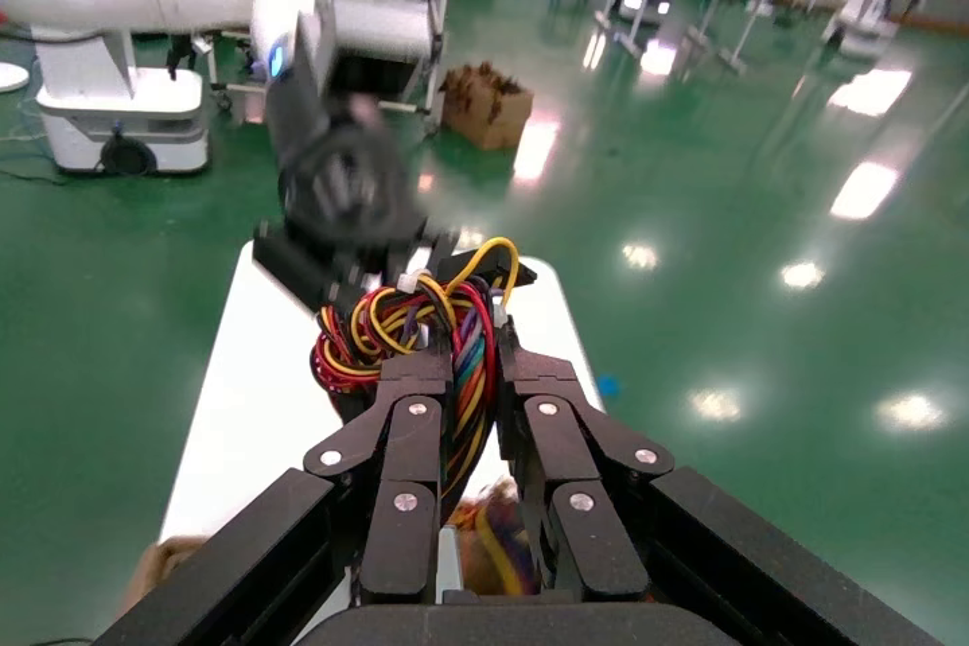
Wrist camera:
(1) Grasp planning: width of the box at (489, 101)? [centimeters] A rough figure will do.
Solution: 49
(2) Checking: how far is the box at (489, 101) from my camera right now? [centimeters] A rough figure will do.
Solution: 299
